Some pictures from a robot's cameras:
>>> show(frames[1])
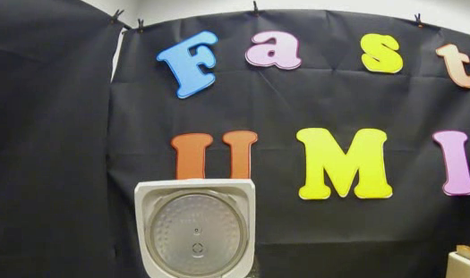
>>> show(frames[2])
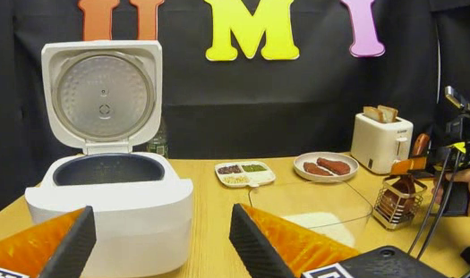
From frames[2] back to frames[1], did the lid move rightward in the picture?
Yes.

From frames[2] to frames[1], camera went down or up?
Up.

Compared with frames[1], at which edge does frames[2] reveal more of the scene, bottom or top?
Bottom.

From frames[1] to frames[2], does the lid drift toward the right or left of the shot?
Left.

